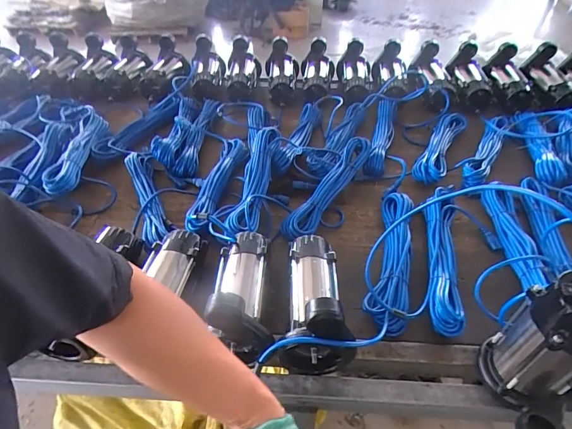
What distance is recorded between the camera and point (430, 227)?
2.520 ft

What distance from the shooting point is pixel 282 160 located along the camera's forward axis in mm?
906

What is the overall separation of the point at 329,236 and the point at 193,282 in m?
0.301

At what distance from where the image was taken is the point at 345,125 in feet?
3.542

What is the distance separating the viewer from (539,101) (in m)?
1.116

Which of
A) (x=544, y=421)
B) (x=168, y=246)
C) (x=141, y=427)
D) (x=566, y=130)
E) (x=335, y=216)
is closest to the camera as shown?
(x=544, y=421)

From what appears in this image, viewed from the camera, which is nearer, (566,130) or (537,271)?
(537,271)

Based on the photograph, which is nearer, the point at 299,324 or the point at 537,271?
the point at 299,324

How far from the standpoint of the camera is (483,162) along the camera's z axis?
2.977 ft

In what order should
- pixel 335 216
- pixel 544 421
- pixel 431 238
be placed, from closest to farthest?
pixel 544 421 → pixel 431 238 → pixel 335 216

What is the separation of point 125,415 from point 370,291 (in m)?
0.986

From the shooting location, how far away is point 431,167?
2.952ft

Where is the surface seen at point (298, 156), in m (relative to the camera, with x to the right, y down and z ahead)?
(0.032, -0.141, 0.897)

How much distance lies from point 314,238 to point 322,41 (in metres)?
0.712

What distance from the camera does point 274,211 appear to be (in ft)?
2.775

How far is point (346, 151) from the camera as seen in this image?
0.907 meters

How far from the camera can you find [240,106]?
1116 mm

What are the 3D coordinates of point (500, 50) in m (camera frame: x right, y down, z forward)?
(0.671, -0.511, 1.144)

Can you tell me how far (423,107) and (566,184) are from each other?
0.447m

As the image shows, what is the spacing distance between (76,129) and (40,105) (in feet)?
0.788

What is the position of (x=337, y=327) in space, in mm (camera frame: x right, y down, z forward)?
(72, 158, 515)

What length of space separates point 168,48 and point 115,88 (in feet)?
0.773

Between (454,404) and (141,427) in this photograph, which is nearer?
(454,404)
